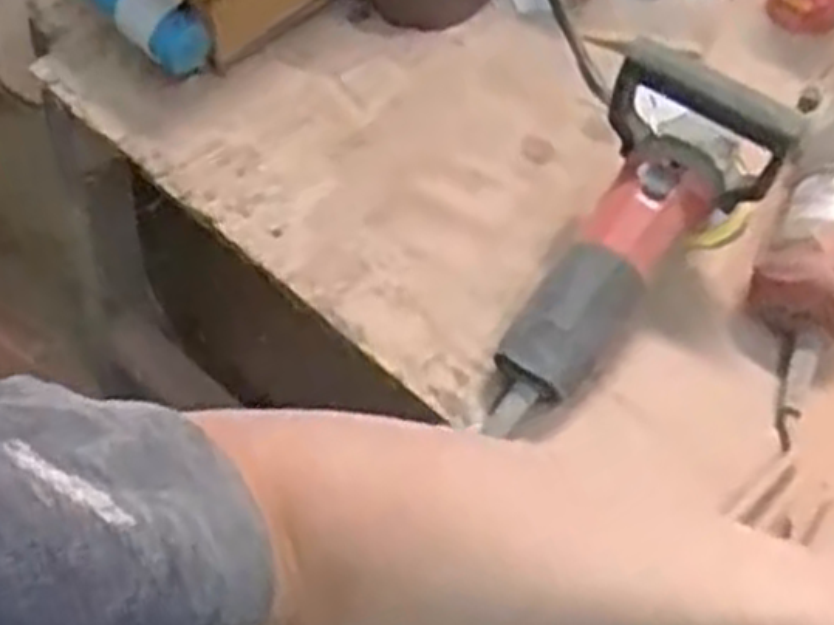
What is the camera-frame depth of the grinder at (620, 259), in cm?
79.4
